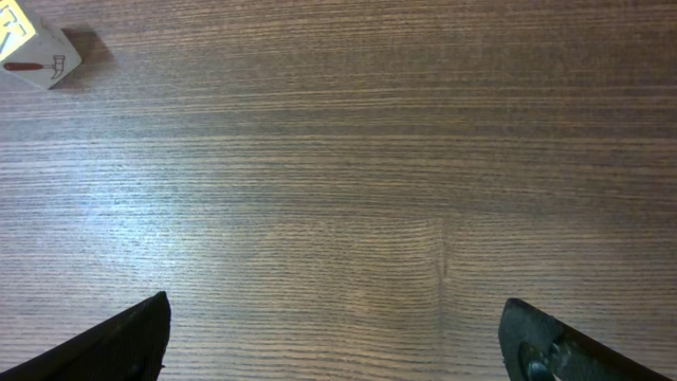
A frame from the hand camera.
Query: How far to the left or right of where the gripper is pointing is the yellow-faced cube at (x=38, y=53), in cm? Roughly is fine. Reply in plain English.
Result: The arm's lateral step to align the jaws with the yellow-faced cube at (x=38, y=53) is 17 centimeters to the left.
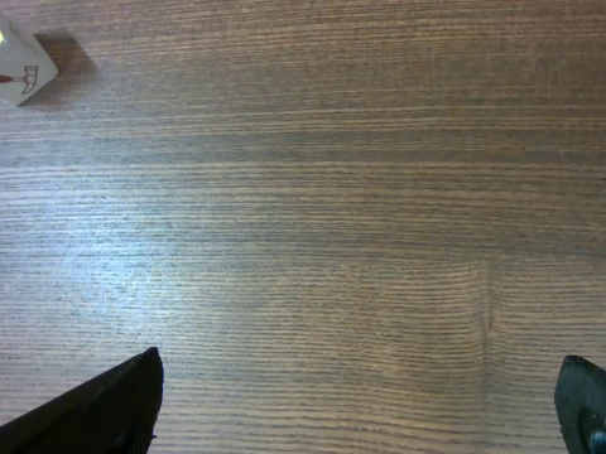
Query: How far to the left or right of where the gripper is pointing is the yellow-faced cube at (x=8, y=68), in cm? Roughly is fine. Reply in plain English.
Result: The arm's lateral step to align the jaws with the yellow-faced cube at (x=8, y=68) is 17 centimeters to the left.
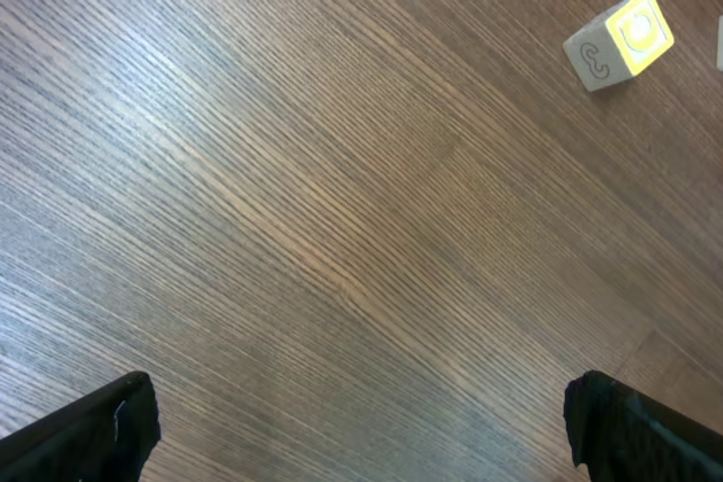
Query: How far to the left or right of where the gripper is pointing is the yellow-faced cube at (x=623, y=40), in cm? Roughly is fine. Reply in plain English.
Result: The arm's lateral step to align the jaws with the yellow-faced cube at (x=623, y=40) is 12 centimeters to the right.
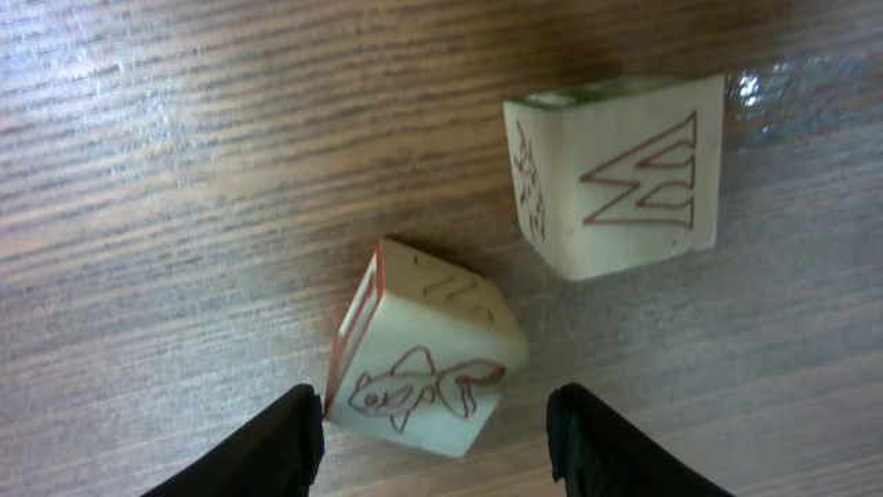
Query: How far to the left or right of where the gripper is pointing is the fish drawing at (x=388, y=395), in cm? Roughly is fine. Reply in plain English.
Result: The arm's lateral step to align the jaws with the fish drawing at (x=388, y=395) is 1 centimeter to the left.
